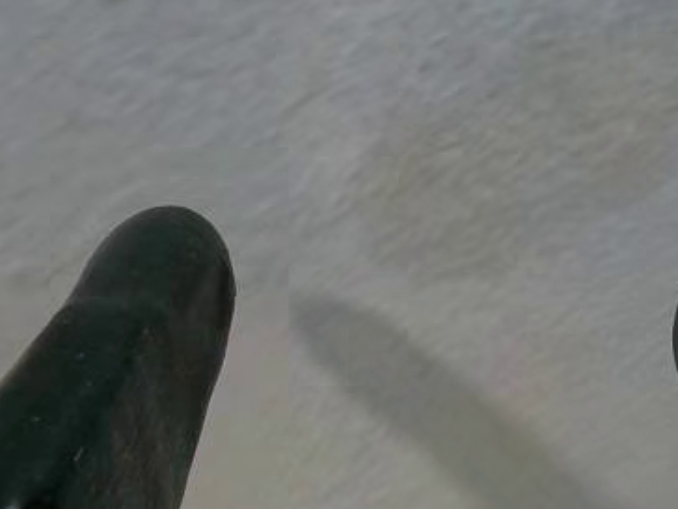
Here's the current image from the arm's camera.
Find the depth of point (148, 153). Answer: approx. 117 mm
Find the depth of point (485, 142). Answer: approx. 129 mm
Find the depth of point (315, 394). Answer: approx. 156 mm
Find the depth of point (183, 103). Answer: approx. 114 mm
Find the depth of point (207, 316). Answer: approx. 92 mm
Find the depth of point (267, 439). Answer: approx. 159 mm
